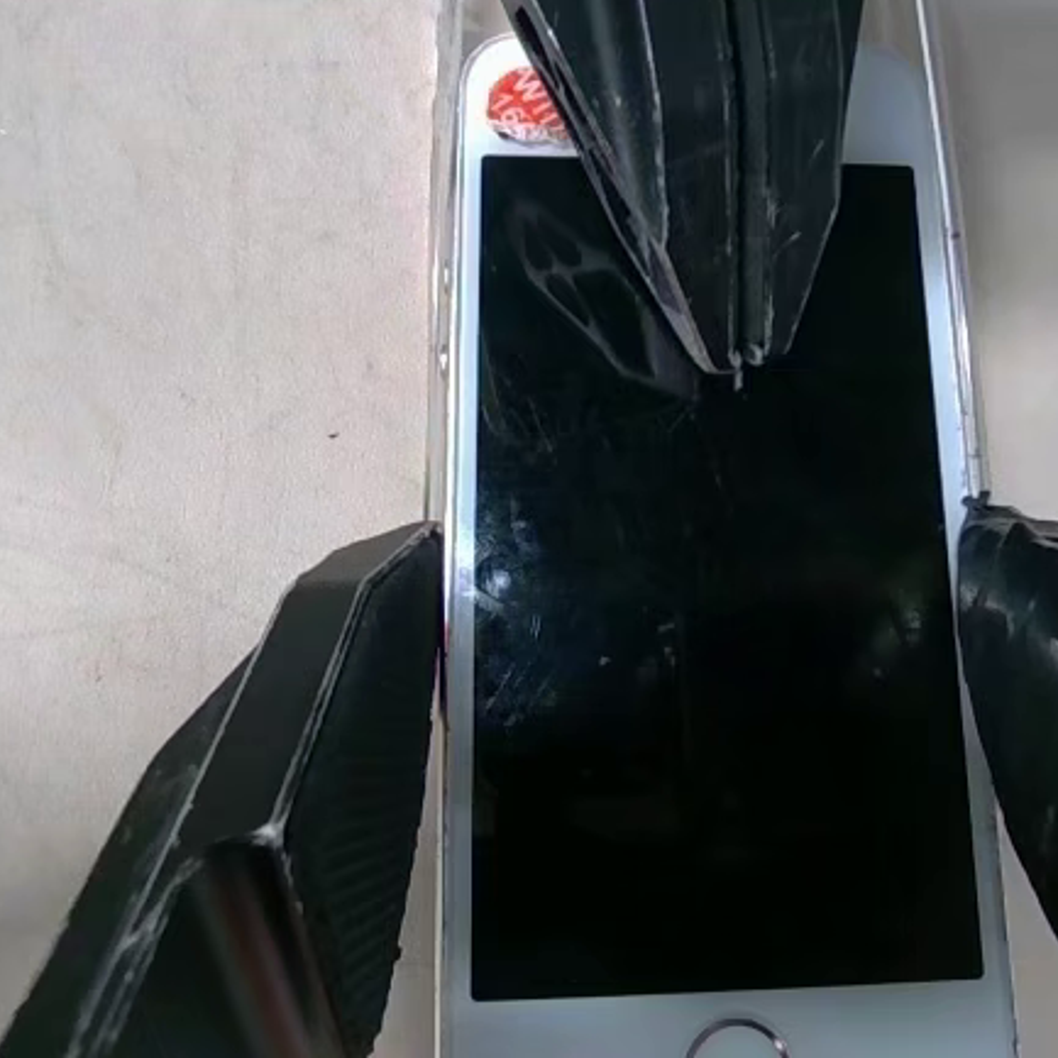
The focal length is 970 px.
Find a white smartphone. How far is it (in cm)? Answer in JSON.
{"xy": [722, 814], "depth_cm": 9.0}
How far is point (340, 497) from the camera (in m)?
0.111
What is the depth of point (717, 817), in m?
0.090
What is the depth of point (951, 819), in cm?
9.1
